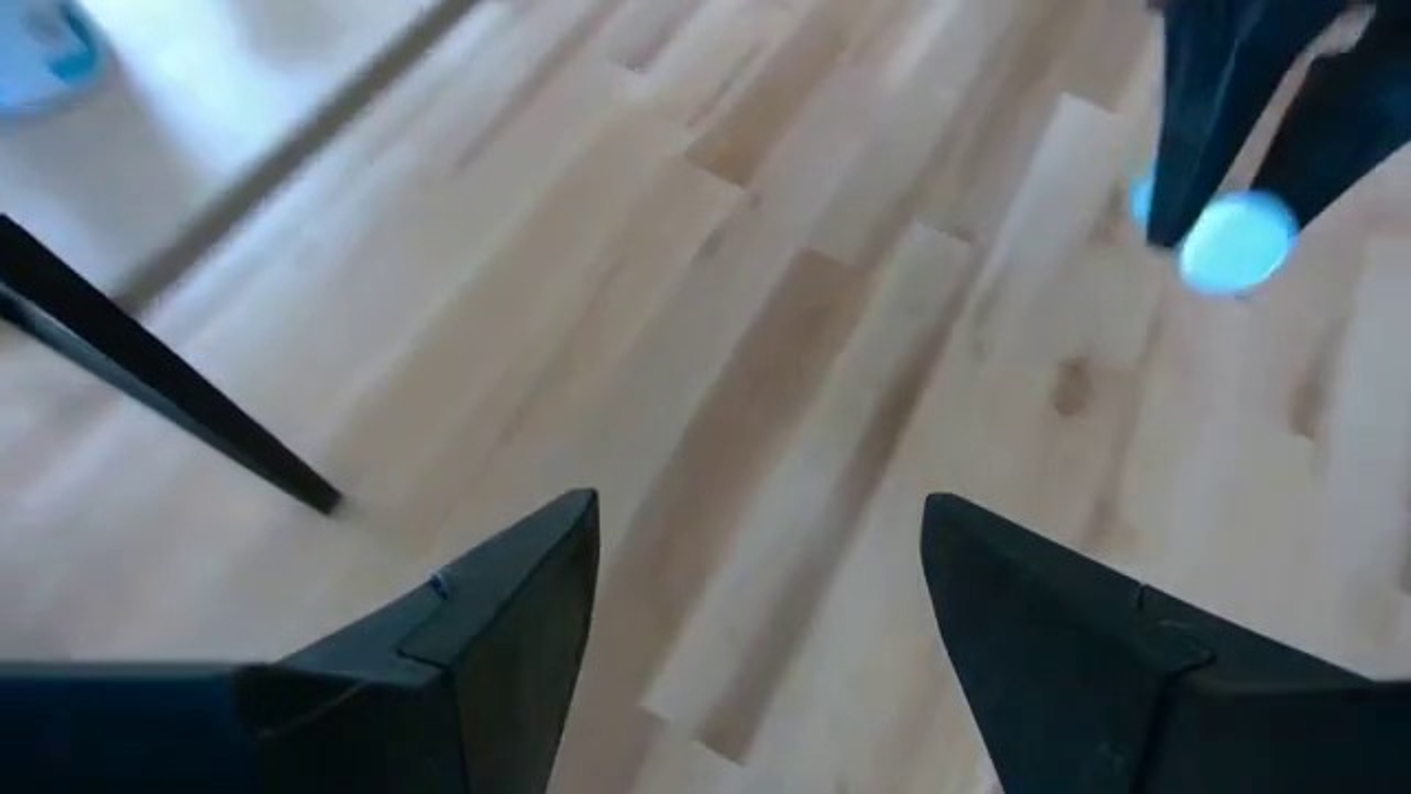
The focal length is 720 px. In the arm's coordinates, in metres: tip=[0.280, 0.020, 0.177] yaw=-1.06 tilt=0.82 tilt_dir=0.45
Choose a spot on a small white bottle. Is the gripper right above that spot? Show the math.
Small white bottle: at (51, 40)
Where the gripper would land: (707, 675)
Error right in the picture ≈ -0.179 m
Error up in the picture ≈ 0.134 m
Picture right, in the arm's axes = (cos(yaw), sin(yaw)) = (cos(-1.06), sin(-1.06)) = (0.489, -0.872)
Picture up, in the arm's axes = (-sin(yaw), cos(yaw)) = (0.872, 0.489)
Move = error right · picture right + error up · picture up = -0.179 · (0.489, -0.872) + 0.134 · (0.872, 0.489) = (0.029, 0.222) m
New position = tip + move = (0.280, 0.020) + (0.029, 0.222) = (0.309, 0.242) m
Length of the move = √(0.029² + 0.222²) = 0.224 m
Lined up (within 0.02 m)? 0.224 ≥ 0.02, so no
